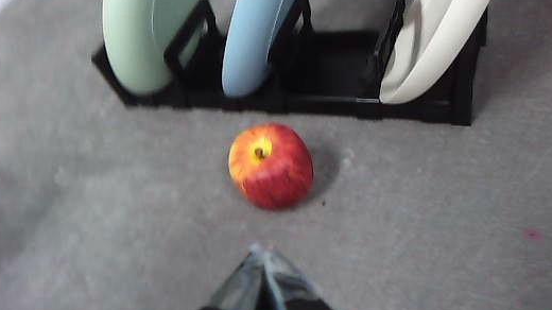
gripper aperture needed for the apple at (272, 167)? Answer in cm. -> 6.7 centimetres
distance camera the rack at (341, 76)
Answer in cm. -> 50.4 centimetres
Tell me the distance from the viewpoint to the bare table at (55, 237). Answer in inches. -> 19.5 inches
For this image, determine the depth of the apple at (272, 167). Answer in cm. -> 38.6 centimetres
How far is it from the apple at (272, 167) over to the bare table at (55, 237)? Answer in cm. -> 25.6 centimetres
